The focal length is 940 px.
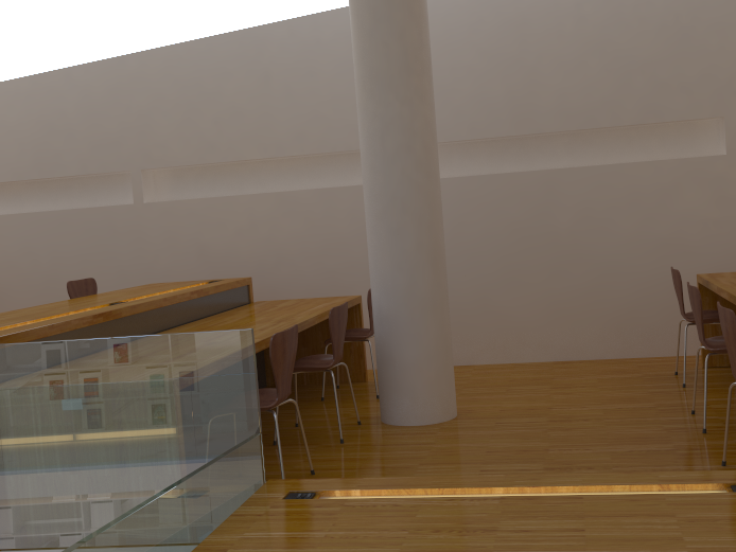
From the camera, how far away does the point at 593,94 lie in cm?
657

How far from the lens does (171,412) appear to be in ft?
11.2

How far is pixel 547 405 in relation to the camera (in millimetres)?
5319

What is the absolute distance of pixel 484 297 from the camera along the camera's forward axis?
6.84 m

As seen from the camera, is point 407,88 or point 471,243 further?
point 471,243

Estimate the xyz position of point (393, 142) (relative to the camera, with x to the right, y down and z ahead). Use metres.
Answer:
(0.14, -0.71, 4.97)

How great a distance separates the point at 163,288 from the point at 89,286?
2.77 ft

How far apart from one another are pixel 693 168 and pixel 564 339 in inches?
58.5

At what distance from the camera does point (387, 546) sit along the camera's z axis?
2.60 meters

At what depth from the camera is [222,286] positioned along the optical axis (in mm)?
6069

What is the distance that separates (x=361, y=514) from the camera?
2.89 meters

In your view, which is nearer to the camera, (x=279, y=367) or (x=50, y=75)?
(x=279, y=367)

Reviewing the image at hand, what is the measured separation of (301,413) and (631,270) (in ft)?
8.55

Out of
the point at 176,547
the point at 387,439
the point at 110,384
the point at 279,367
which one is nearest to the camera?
the point at 176,547

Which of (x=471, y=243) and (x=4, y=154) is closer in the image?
(x=471, y=243)

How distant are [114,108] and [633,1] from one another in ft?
13.0

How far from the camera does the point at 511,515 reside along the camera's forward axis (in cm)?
277

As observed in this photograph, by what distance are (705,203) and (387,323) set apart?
2735 mm

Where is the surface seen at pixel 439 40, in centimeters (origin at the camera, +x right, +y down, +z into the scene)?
(52, -170, 677)

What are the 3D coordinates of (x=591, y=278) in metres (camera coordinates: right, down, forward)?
(1.59, 0.02, 6.67)

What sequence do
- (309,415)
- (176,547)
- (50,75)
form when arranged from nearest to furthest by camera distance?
(176,547), (309,415), (50,75)

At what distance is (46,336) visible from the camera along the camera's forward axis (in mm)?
4028

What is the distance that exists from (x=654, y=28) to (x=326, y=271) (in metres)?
2.91
